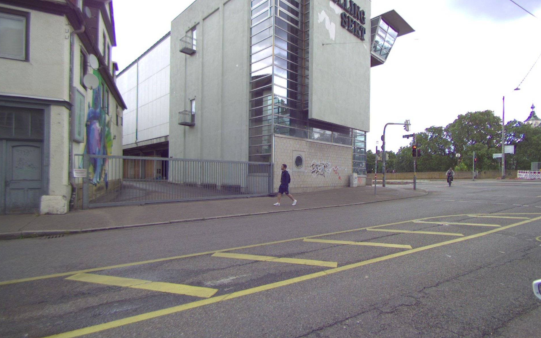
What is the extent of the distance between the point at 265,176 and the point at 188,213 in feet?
27.8

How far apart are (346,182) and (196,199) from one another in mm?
14190

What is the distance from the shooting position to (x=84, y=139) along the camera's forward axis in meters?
12.6

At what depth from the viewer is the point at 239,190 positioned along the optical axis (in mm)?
15683

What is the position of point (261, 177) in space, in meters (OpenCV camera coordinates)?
(-0.55, 0.53, 17.96)

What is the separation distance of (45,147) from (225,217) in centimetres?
631

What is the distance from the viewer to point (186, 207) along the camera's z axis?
11172mm

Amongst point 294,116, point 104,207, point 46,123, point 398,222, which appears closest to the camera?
point 398,222

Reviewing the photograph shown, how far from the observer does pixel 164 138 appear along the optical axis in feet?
105

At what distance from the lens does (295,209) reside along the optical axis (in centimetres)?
1121

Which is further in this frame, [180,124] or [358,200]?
[180,124]

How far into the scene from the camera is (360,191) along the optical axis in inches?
715

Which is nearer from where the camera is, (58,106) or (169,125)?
(58,106)

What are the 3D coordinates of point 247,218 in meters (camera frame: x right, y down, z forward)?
(-0.74, 1.52, 9.10)

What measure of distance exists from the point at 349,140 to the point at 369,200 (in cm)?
1092

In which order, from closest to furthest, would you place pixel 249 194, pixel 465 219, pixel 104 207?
pixel 465 219 → pixel 104 207 → pixel 249 194

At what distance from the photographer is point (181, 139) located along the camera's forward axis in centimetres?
2564

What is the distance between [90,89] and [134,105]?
2821 centimetres

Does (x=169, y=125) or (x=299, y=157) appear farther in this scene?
(x=169, y=125)

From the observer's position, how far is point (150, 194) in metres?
15.1

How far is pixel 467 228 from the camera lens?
22.9ft

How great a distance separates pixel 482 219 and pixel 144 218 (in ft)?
33.6

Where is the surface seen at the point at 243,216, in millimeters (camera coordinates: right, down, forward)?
(-905, 1529, 9435)
